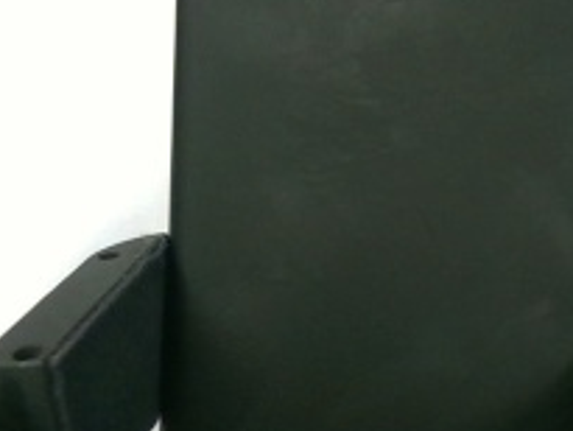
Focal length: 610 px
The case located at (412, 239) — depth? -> 0.085 m
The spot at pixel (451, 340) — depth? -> 0.083 m
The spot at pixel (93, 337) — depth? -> 0.072 m
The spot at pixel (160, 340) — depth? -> 0.091 m
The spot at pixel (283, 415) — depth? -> 0.085 m
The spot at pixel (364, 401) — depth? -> 0.084 m
